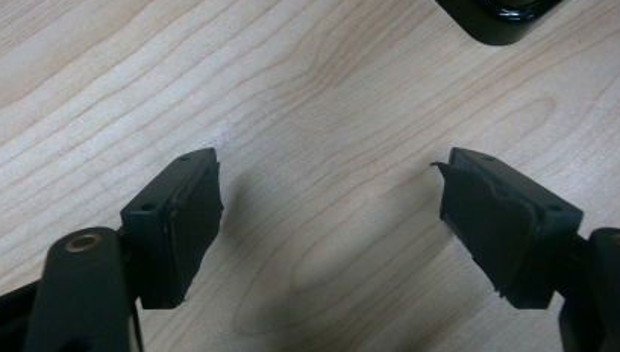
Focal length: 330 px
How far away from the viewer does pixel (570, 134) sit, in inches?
4.3 in
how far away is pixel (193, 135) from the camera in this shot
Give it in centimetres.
11.5 cm
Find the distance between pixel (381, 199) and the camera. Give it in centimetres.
10.8 cm
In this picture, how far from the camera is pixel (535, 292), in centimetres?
6.6 cm
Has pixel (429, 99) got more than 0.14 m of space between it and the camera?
No
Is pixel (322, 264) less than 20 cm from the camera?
Yes
